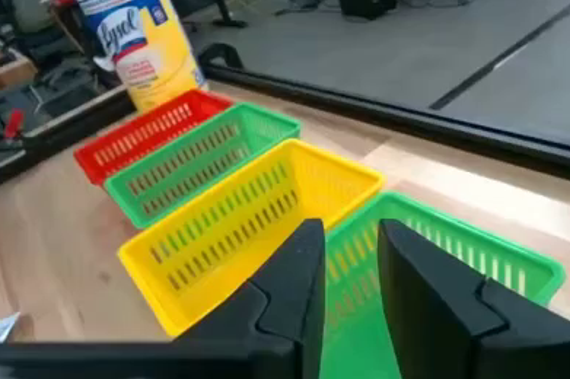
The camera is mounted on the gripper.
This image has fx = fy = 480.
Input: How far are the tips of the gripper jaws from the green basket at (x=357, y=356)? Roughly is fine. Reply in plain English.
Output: From the fingertips, the distance to the green basket at (x=357, y=356) comes to 17 centimetres.
